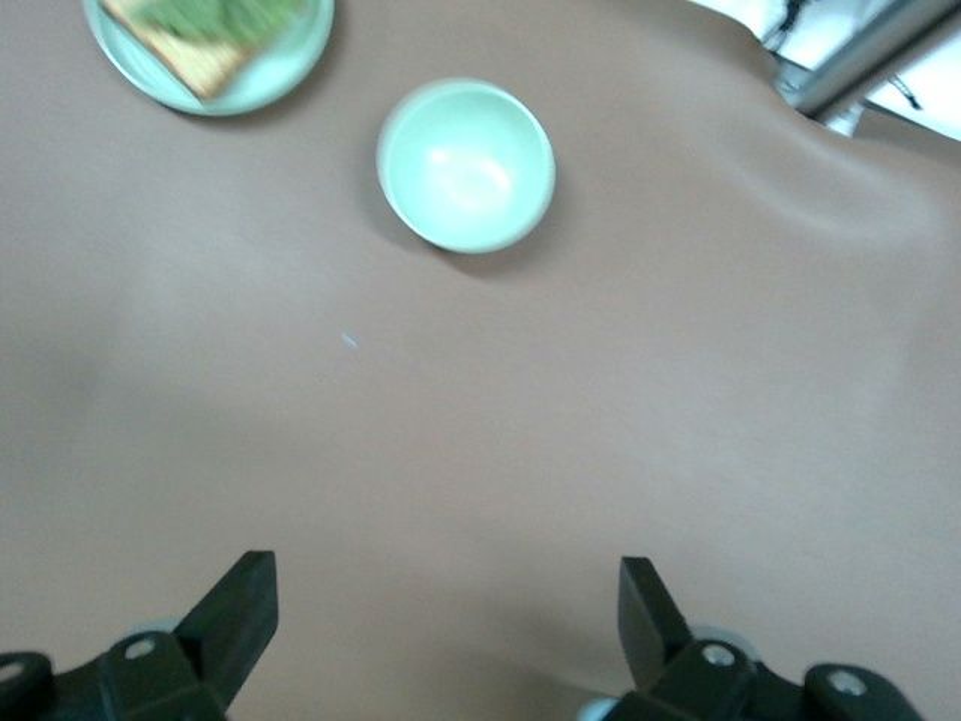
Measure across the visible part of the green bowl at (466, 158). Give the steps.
Actual size ≈ 13.3 cm
Opposite edges: (407, 224), (524, 107)
Size in the image = sqrt((524 - 407)^2 + (224 - 107)^2) = 165 px
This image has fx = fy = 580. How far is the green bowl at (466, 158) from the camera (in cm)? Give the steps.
Depth = focal length * actual size / size in the image = 580 * 13.3 / 165 = 46.8 cm
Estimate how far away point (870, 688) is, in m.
0.094
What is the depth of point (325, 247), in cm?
50.2
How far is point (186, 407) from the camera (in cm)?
49.1
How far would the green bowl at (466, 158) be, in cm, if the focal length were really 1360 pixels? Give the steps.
Depth = focal length * actual size / size in the image = 1360 * 13.3 / 165 = 109.6 cm
